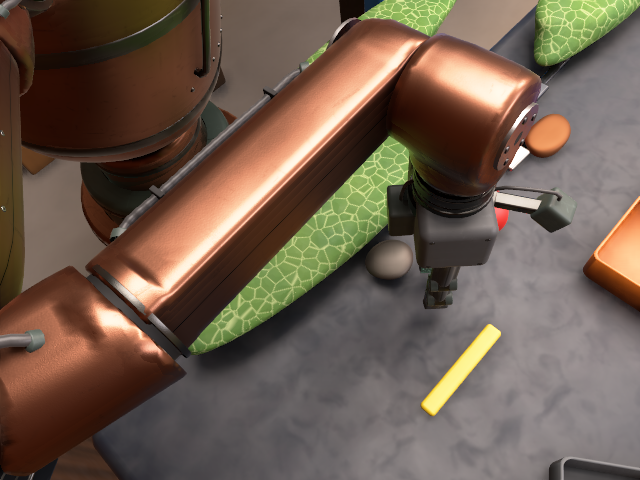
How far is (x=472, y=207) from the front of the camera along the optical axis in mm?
407

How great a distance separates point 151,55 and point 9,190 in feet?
1.172

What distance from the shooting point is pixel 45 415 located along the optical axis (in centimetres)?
25.5

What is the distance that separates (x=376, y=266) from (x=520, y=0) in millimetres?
1659

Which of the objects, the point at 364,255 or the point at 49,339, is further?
the point at 364,255

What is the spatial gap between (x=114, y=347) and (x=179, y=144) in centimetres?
72.6

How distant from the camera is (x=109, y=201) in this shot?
0.985 metres

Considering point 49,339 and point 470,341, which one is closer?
point 49,339

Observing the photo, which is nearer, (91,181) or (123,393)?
(123,393)

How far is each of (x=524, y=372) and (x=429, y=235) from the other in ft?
0.826

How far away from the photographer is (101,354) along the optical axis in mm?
262

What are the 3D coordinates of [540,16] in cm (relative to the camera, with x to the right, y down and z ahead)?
(29.4, -29.8, 72.9)

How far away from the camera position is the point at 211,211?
298 millimetres

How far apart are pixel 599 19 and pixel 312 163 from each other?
597 mm

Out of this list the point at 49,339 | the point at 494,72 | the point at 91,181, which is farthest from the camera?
the point at 91,181

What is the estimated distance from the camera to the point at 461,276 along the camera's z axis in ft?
2.075

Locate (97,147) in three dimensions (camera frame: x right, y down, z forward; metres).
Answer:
(-0.303, -0.126, 0.743)

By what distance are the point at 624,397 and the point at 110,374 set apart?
509mm

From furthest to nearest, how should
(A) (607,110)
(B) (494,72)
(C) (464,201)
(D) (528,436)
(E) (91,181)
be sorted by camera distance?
(E) (91,181)
(A) (607,110)
(D) (528,436)
(C) (464,201)
(B) (494,72)

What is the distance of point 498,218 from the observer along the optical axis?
0.615m

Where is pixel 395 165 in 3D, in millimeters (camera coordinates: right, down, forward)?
(87, -86, 633)

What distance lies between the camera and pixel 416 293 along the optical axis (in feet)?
2.062

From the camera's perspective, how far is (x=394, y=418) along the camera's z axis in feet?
1.857
